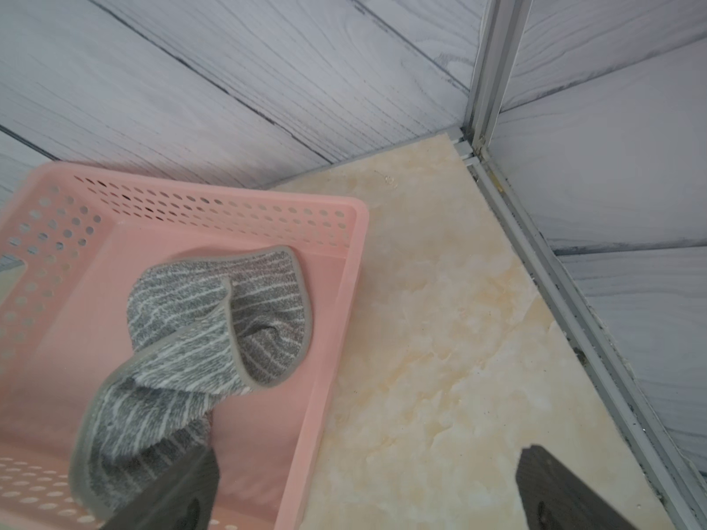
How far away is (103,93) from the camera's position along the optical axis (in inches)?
11.58

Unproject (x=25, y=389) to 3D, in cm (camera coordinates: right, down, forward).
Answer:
(-31.4, 11.3, 30.9)

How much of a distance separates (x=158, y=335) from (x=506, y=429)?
32.0 cm

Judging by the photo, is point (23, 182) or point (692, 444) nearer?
point (692, 444)

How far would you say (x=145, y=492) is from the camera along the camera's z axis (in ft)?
0.247

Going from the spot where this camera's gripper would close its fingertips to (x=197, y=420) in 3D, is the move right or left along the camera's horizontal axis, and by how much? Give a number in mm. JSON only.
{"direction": "left", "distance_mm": 140}

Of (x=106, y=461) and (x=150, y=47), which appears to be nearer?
(x=106, y=461)

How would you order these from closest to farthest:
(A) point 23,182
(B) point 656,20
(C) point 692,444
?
(B) point 656,20 → (C) point 692,444 → (A) point 23,182

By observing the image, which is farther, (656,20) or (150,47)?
(150,47)

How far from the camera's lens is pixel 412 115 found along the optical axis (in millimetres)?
390

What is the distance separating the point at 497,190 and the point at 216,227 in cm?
34.1

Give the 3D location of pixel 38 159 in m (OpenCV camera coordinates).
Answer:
(-0.309, -0.097, 0.323)

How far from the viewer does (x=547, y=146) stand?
320mm

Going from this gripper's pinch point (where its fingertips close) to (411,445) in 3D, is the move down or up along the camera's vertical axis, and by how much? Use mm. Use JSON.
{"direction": "down", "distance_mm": 88}

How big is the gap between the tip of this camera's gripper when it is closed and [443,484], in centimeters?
18.5

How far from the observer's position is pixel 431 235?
0.327 meters

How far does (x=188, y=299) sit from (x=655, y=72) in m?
0.427

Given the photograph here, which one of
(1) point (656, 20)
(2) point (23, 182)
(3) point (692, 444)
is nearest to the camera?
(1) point (656, 20)

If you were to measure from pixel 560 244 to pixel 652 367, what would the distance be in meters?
0.142

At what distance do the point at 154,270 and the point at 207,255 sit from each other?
5.0 centimetres

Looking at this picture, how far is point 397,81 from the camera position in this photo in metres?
0.351

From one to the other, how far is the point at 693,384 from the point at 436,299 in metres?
0.222

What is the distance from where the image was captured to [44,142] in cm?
31.4

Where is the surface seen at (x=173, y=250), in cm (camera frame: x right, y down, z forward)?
(-20.4, -1.5, 35.8)

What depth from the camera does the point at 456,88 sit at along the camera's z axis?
0.377m

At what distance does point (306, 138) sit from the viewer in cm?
37.7

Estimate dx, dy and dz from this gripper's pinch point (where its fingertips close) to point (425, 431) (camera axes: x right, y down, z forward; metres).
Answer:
(0.054, 0.079, 0.152)
